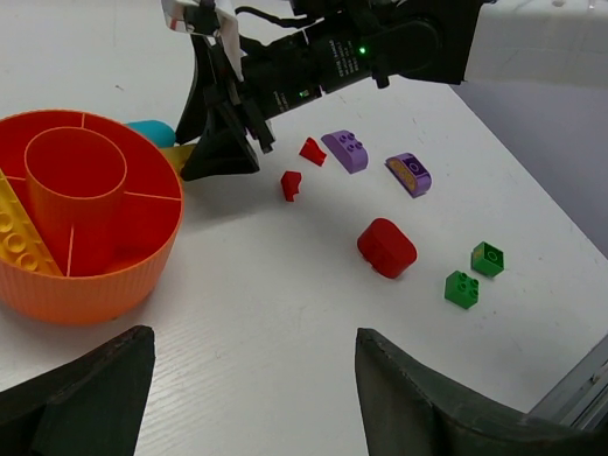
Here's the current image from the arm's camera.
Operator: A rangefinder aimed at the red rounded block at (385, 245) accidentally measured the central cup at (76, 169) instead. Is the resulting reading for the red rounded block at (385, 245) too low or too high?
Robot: Too low
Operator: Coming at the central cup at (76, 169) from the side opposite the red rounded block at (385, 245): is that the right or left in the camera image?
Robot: Left
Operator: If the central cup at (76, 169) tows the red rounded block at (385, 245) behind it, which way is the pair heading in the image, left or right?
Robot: Left
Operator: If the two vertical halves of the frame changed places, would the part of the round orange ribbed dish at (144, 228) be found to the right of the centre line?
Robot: Yes
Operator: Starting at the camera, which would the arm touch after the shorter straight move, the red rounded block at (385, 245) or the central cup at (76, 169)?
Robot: The central cup
